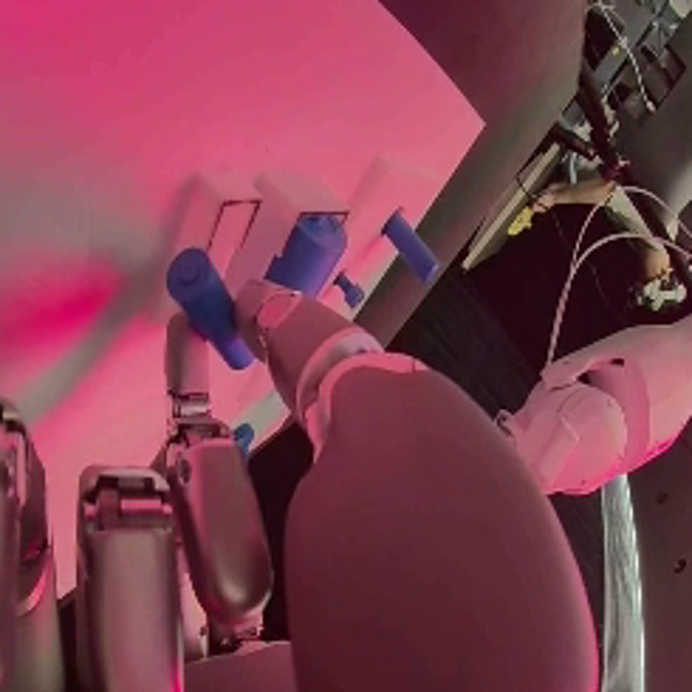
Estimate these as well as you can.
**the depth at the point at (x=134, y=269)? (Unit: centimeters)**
about 11.2 cm

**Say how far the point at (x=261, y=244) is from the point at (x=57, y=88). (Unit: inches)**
about 3.3 in

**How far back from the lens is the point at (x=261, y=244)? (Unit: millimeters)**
about 138 mm

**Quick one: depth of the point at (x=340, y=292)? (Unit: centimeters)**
about 27.7 cm

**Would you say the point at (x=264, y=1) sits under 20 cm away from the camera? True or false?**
true

